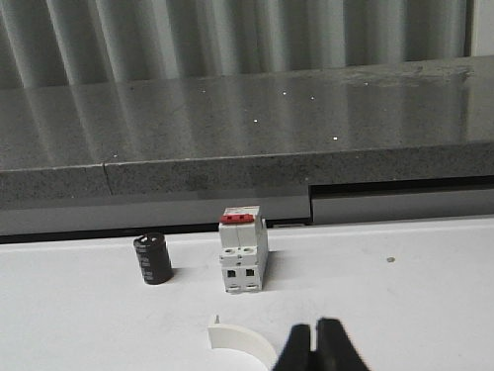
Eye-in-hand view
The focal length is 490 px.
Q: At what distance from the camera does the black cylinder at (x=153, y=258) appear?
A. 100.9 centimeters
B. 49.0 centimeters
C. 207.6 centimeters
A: B
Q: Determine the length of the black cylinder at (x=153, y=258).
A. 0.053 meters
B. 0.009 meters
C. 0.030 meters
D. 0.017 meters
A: A
